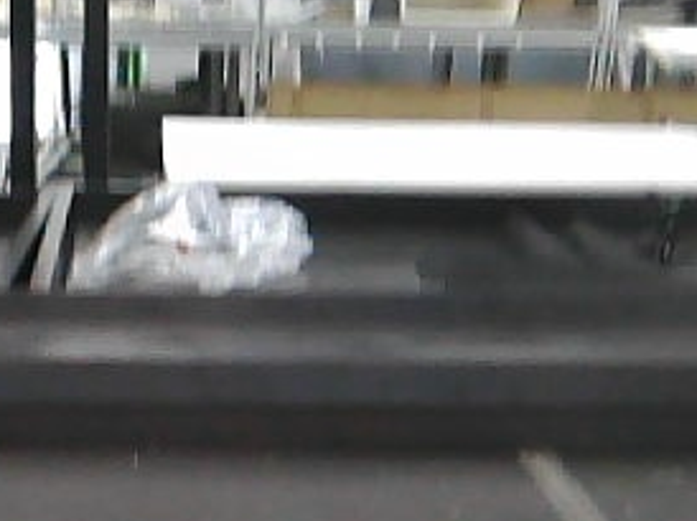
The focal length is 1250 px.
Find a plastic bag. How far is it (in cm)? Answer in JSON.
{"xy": [179, 235], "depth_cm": 163.1}
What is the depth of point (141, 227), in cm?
165.7
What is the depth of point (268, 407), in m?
0.924
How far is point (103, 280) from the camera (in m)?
1.573
